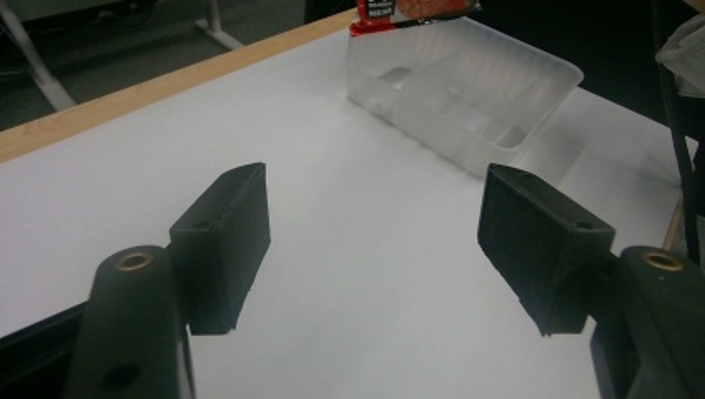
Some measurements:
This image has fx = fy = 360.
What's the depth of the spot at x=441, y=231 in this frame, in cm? 33.8
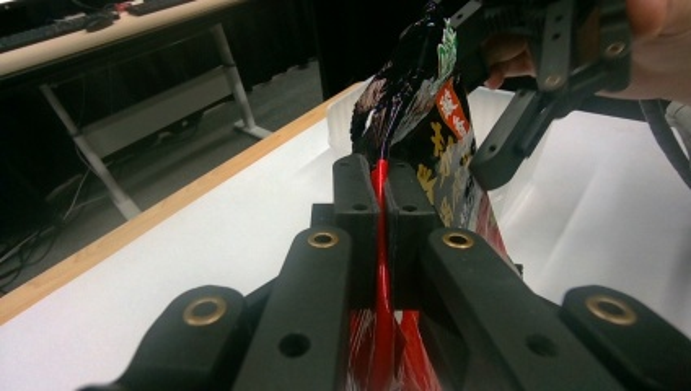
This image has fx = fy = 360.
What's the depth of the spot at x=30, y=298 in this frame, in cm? 40.3
